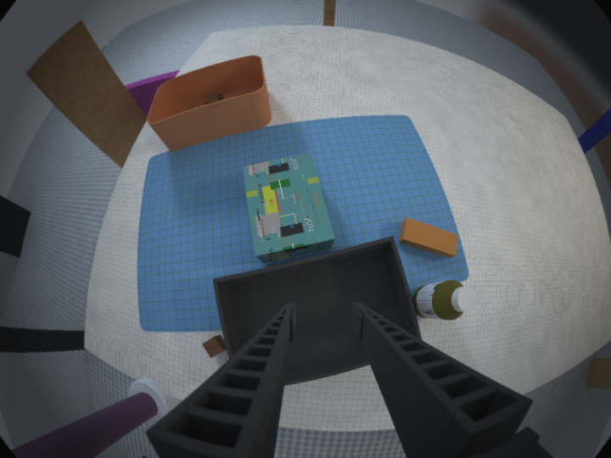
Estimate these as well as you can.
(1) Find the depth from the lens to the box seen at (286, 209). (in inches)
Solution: 11.8 in
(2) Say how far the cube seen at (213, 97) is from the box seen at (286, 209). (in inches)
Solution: 12.7 in
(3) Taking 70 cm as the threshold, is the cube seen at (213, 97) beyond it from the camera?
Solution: no
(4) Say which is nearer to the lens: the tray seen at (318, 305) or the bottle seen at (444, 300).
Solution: the bottle
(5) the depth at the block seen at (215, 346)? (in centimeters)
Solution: 27.3 cm
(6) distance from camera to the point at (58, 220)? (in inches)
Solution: 40.8 in
